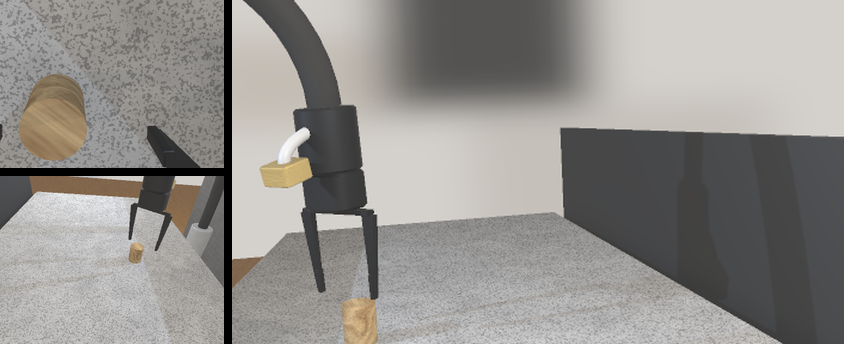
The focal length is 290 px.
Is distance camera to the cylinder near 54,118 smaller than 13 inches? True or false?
True

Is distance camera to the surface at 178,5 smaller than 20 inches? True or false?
True

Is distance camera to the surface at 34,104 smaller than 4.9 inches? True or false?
False

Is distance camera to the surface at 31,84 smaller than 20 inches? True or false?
True

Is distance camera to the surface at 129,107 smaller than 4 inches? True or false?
False

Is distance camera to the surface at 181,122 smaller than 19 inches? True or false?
True

